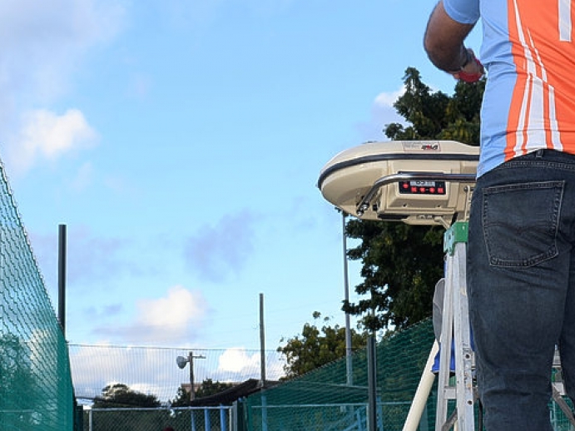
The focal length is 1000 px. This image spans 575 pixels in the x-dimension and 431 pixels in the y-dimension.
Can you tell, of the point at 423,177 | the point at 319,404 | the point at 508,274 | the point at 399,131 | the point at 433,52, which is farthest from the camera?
the point at 399,131

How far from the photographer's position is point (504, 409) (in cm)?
205

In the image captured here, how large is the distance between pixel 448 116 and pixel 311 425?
14.3 metres

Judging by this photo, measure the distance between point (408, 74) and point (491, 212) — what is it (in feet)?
78.0

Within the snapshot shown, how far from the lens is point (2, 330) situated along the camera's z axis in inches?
161

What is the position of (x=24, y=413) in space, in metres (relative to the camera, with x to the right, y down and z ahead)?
(-1.32, 0.99, 4.98)

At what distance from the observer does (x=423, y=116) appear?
24.4 m

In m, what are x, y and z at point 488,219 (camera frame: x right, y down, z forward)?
(0.41, 0.01, 2.07)

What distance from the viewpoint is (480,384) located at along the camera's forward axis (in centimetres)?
218

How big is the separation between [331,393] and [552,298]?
7749 mm

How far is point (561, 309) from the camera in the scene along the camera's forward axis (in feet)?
6.64

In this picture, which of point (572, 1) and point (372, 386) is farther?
point (372, 386)

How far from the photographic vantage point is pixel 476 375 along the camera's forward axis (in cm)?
264

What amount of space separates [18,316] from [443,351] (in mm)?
2601

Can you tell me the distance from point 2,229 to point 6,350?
20.3 inches

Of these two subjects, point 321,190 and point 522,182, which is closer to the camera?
point 522,182

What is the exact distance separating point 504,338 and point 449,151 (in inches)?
64.8

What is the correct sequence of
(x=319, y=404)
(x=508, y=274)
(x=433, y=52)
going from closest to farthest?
(x=508, y=274)
(x=433, y=52)
(x=319, y=404)

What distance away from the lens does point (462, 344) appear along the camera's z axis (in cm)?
281

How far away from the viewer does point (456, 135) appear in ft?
73.3

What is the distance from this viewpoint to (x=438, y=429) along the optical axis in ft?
10.0

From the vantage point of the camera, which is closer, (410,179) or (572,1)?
(572,1)

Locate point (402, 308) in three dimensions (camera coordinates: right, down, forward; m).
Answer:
(2.67, 2.16, 23.36)
